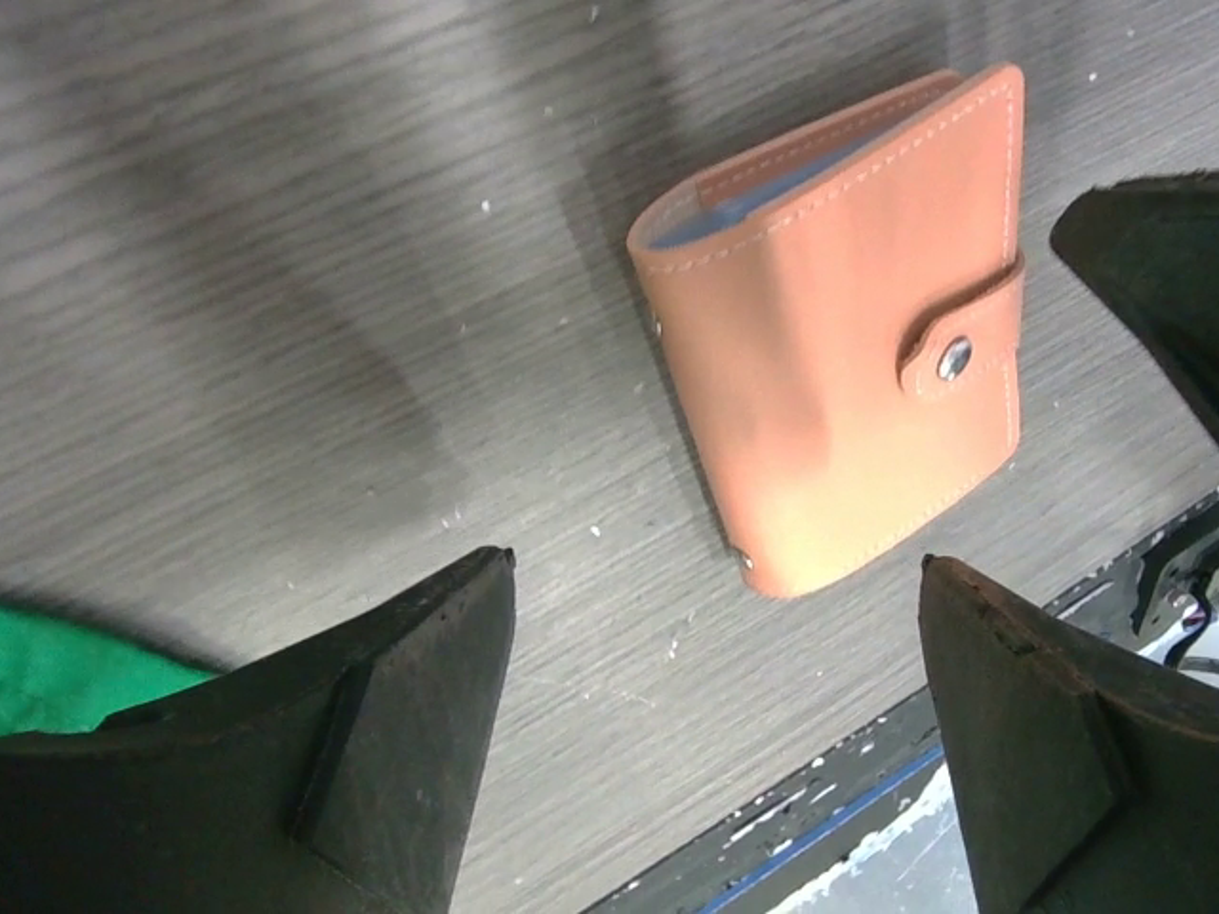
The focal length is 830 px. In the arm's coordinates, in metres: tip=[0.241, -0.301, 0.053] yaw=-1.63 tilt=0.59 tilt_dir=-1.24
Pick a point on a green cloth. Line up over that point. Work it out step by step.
Green cloth: at (23, 675)
Where the gripper would land: (623, 454)
Gap right in the image ≈ -0.106 m
Gap up in the image ≈ 0.001 m
Image right, in the arm's axes = (cos(yaw), sin(yaw)) = (cos(-1.63), sin(-1.63)) = (-0.059, -0.998)
Image up, in the arm's axes = (-sin(yaw), cos(yaw)) = (0.998, -0.059)
Move = gap right · image right + gap up · image up = -0.106 · (-0.059, -0.998) + 0.001 · (0.998, -0.059) = (0.007, 0.106) m
Target = tip + move = (0.241, -0.301) + (0.007, 0.106) = (0.248, -0.195) m
Length of the move = √(0.007² + 0.106²) = 0.106 m
Lined up before moving (within 0.02 m)? 0.106 ≥ 0.02, so no
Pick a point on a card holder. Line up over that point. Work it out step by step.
Card holder: at (831, 265)
Where the gripper would land: (623, 454)
Gap right in the image ≈ 0.031 m
Gap up in the image ≈ 0.046 m
Image right, in the arm's axes = (cos(yaw), sin(yaw)) = (cos(-1.63), sin(-1.63)) = (-0.059, -0.998)
Image up, in the arm's axes = (-sin(yaw), cos(yaw)) = (0.998, -0.059)
Move = gap right · image right + gap up · image up = 0.031 · (-0.059, -0.998) + 0.046 · (0.998, -0.059) = (0.044, -0.034) m
Target = tip + move = (0.241, -0.301) + (0.044, -0.034) = (0.285, -0.335) m
Length of the move = √(0.044² + (-0.034)²) = 0.056 m
Lined up before moving (within 0.02 m)? 0.056 ≥ 0.02, so no
